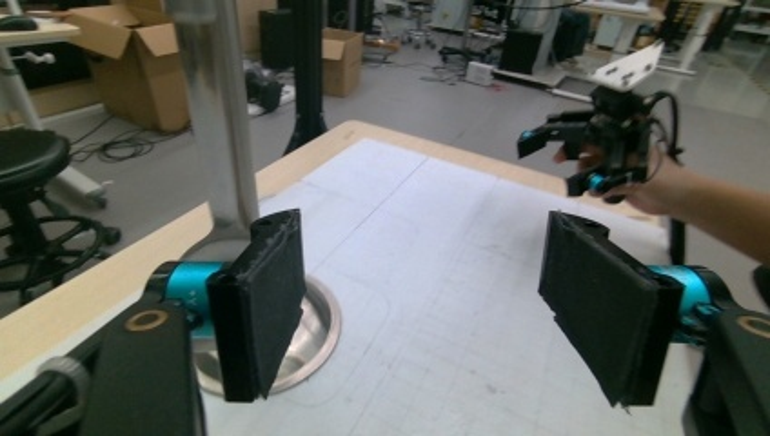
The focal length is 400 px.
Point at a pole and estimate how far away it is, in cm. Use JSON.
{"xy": [213, 117], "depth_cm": 24.4}
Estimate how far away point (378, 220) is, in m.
0.525
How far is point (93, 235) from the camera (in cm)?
124.6
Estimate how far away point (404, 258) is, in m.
0.466
